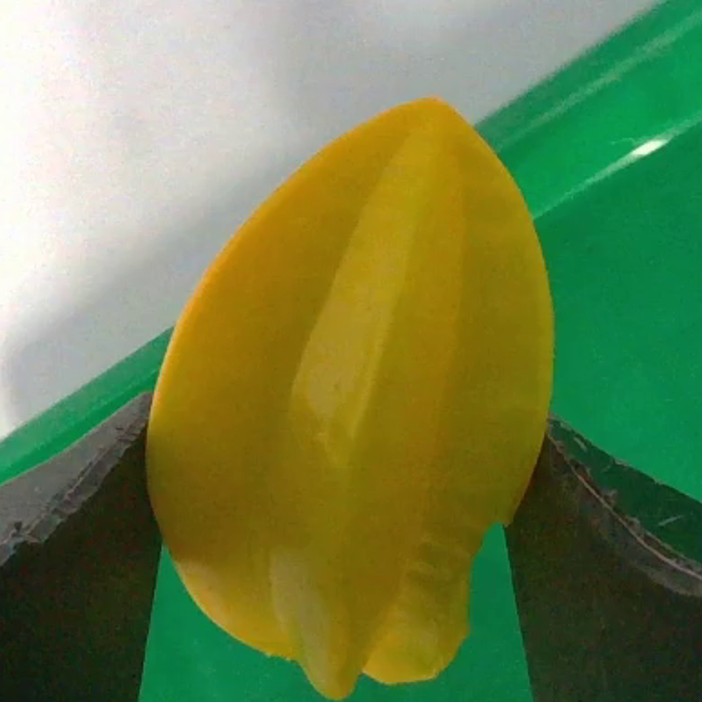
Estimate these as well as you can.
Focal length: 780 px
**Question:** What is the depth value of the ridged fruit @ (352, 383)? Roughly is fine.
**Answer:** Approximately 104 millimetres

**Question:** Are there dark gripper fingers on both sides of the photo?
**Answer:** Yes, on both sides.

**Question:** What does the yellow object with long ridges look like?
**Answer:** It looks like a star fruit.

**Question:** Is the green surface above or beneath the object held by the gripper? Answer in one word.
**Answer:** Beneath

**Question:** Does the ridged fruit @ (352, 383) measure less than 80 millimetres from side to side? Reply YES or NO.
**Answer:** YES

